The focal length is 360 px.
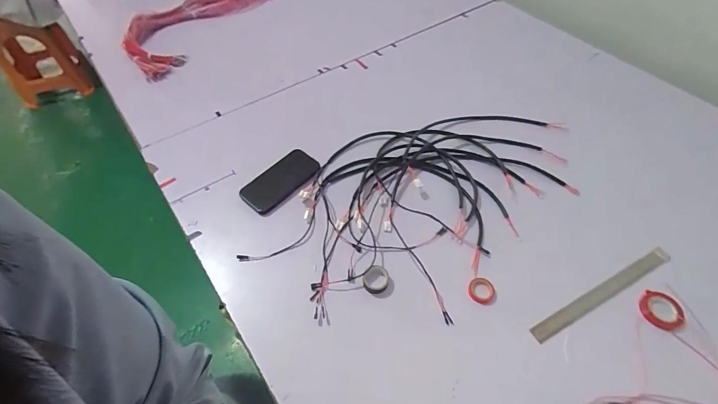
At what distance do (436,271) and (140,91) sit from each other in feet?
4.681

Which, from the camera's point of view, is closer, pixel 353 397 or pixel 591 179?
pixel 353 397

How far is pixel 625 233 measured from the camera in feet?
2.300

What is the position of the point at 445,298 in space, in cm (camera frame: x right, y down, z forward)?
(14.6, 16.4, 60.2)

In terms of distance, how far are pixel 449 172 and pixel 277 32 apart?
37.76 inches

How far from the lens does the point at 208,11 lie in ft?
3.890

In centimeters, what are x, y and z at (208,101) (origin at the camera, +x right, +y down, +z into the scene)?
(-61.0, -40.7, 144.0)

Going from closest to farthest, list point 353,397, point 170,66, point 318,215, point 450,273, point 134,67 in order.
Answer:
point 353,397, point 450,273, point 318,215, point 170,66, point 134,67

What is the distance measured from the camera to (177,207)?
2.333ft

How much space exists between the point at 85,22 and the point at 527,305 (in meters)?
1.697

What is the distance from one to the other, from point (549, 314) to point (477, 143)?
39.6cm

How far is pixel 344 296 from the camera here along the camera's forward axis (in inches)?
23.95

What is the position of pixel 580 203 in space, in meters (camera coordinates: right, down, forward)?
(0.454, 0.003, 0.730)

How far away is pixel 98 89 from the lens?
6.761 ft

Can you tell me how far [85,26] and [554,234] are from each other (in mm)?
1679

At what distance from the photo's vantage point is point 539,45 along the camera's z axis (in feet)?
3.880

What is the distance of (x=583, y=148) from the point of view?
30.77 inches

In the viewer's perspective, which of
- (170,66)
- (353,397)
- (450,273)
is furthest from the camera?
(170,66)

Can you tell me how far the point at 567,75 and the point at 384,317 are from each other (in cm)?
109.9

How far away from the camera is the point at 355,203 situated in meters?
0.712

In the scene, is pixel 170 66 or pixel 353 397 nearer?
pixel 353 397

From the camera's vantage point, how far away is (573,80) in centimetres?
119.5

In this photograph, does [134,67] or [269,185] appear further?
[134,67]
